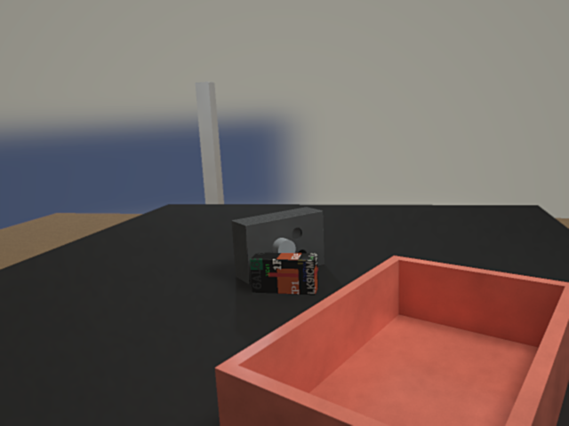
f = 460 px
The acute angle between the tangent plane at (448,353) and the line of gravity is 90°.
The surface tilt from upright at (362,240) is 90°.
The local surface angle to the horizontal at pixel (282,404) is 90°.
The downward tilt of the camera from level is 12°.
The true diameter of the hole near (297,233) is 1.6 cm.
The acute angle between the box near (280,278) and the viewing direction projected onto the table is 76°.
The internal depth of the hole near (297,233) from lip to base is 0.4 cm.
